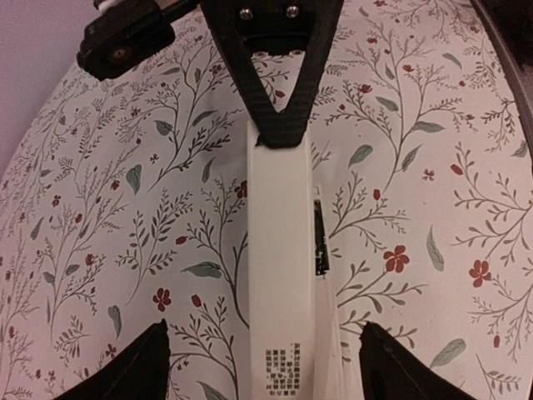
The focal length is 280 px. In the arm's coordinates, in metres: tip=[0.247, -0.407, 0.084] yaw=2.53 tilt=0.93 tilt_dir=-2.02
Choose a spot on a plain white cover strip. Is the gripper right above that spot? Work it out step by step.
Plain white cover strip: pixel (281, 278)
Going straight down, the gripper lands at: (274, 338)
Gap right in the picture ≈ 0.004 m
Gap up in the picture ≈ 0.025 m
Picture right, in the arm's axes = (cos(yaw), sin(yaw)) = (cos(2.53), sin(2.53)) = (-0.819, 0.574)
Picture up, in the arm's axes = (-sin(yaw), cos(yaw)) = (-0.574, -0.819)
Move = gap right · picture right + gap up · picture up = 0.004 · (-0.819, 0.574) + 0.025 · (-0.574, -0.819) = (-0.018, -0.018) m
New position = tip + move = (0.247, -0.407) + (-0.018, -0.018) = (0.229, -0.425) m
Length of the move = √((-0.018)² + (-0.018)²) = 0.025 m
Lined up (within 0.02 m)? 0.025 ≥ 0.02, so no
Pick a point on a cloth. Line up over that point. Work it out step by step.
Cloth: pixel (125, 191)
Going straight down, the gripper lands at: (274, 338)
Gap right in the picture ≈ -0.154 m
Gap up in the picture ≈ 0.120 m
Picture right, in the arm's axes = (cos(yaw), sin(yaw)) = (cos(2.53), sin(2.53)) = (-0.819, 0.574)
Picture up, in the arm's axes = (-sin(yaw), cos(yaw)) = (-0.574, -0.819)
Move = gap right · picture right + gap up · picture up = -0.154 · (-0.819, 0.574) + 0.120 · (-0.574, -0.819) = (0.057, -0.187) m
New position = tip + move = (0.247, -0.407) + (0.057, -0.187) = (0.304, -0.594) m
Length of the move = √(0.057² + (-0.187)²) = 0.195 m
Lined up before moving (within 0.02 m)? 0.195 ≥ 0.02, so no
